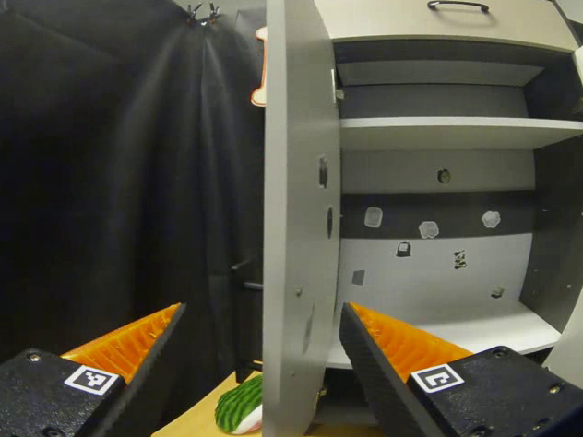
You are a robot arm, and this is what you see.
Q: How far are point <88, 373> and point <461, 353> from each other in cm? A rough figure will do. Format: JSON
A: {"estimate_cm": 13}
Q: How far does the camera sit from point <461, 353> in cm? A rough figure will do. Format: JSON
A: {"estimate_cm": 9}
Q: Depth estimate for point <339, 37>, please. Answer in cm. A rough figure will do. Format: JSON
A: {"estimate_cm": 37}
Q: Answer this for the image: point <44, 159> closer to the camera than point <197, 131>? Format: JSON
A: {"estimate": true}
